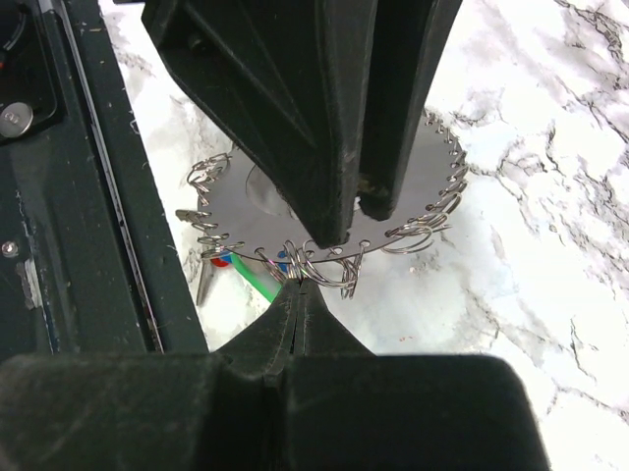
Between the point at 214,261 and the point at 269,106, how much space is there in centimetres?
15.7

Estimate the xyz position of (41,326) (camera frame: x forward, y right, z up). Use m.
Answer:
(0.254, -0.183, -0.059)

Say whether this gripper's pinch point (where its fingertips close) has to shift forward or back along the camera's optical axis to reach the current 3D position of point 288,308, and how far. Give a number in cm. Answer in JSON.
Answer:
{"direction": "back", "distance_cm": 3.8}

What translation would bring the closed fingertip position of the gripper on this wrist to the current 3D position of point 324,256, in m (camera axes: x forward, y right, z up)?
(0.005, 0.009, 0.012)

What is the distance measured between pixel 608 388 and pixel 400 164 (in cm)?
17.4

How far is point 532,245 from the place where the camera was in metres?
0.217

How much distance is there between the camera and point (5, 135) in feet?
0.954

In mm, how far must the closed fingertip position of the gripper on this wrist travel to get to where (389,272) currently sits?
92

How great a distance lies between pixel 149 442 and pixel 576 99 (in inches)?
11.11

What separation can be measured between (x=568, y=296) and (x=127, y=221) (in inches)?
11.02

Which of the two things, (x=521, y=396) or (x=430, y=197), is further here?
(x=430, y=197)

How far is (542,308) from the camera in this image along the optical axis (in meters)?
0.209

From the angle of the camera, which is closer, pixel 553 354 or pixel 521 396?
pixel 521 396

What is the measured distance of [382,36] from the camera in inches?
4.17

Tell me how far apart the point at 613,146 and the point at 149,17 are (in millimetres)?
248

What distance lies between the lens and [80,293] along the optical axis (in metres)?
0.258

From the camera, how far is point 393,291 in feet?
0.736

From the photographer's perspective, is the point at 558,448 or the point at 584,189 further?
the point at 584,189

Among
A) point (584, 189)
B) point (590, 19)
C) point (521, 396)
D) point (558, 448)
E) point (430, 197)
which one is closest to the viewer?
point (521, 396)

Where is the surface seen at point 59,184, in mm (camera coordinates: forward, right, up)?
(281, -190, 39)

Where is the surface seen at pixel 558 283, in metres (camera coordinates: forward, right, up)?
(0.210, 0.133, -0.025)

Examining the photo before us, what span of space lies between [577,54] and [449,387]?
0.285m

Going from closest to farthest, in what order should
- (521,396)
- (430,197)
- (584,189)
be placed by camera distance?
1. (521,396)
2. (430,197)
3. (584,189)

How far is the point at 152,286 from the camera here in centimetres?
25.3

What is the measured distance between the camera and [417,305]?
0.220 m

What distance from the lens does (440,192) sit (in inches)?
6.45

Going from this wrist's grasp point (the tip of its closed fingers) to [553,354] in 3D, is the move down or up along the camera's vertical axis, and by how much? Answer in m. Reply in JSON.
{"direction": "down", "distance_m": 0.043}
